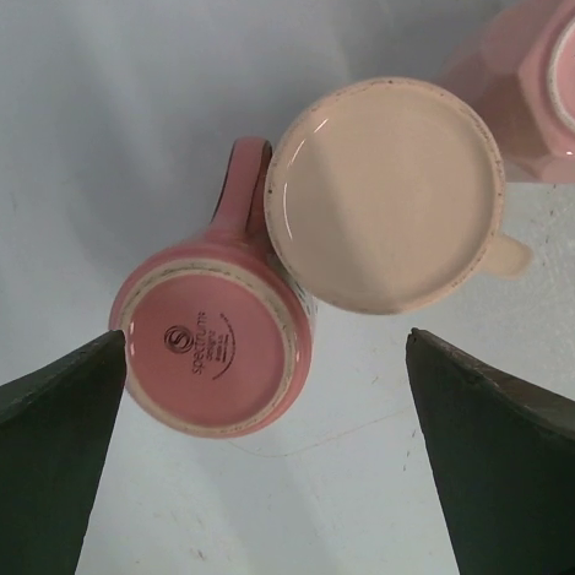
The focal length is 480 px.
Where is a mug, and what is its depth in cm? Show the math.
Location: (385, 185)
Edges: (270, 234), (500, 159)
Apparent size = sqrt((500 - 270)^2 + (234 - 159)^2) = 242 px
True size ≈ 7.3 cm
Depth = focal length * true size / apparent size = 480 * 7.3 / 242 = 14.5 cm
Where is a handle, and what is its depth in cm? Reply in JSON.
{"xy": [238, 218], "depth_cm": 20.4}
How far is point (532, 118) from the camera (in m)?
0.165
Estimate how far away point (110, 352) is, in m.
0.137
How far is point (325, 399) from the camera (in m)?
0.318
